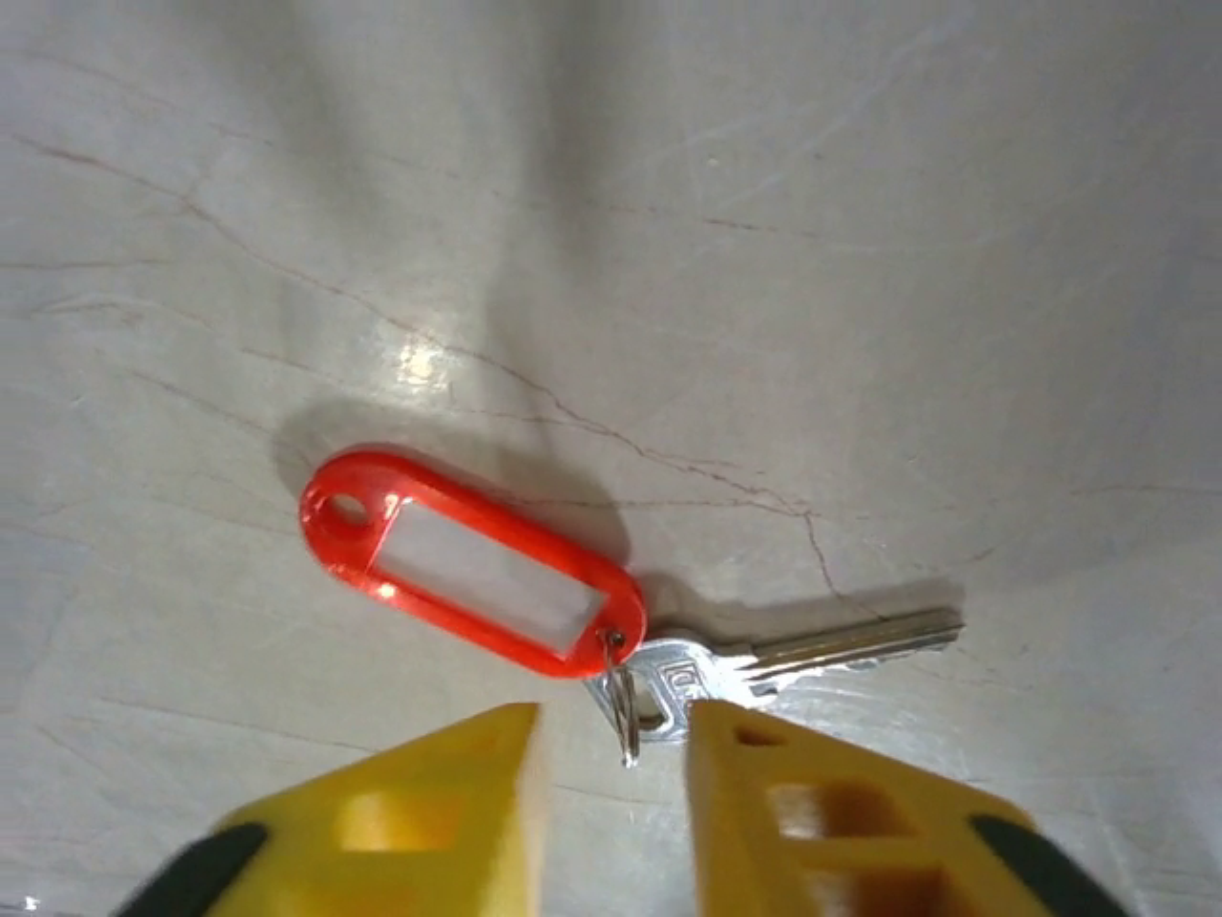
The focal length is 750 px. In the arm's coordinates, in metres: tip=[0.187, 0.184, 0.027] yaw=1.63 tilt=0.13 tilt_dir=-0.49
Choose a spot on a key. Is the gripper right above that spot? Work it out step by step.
Key: pixel (676, 669)
Where the gripper would land: (620, 646)
Gap right in the image ≈ 0.009 m
Gap up in the image ≈ -0.006 m
Image right, in the arm's axes = (cos(yaw), sin(yaw)) = (cos(1.63), sin(1.63)) = (-0.059, 0.998)
Image up, in the arm's axes = (-sin(yaw), cos(yaw)) = (-0.998, -0.059)
Move = gap right × image right + gap up × image up = 0.009 × (-0.059, 0.998) + (-0.006) × (-0.998, -0.059) = (0.005, 0.009) m
Goal = tip + move = (0.187, 0.184) + (0.005, 0.009) = (0.192, 0.193) m
Length of the move = √(0.005² + 0.009²) = 0.010 m
Lined up (within 0.02 m)? 0.010 < 0.02, so yes
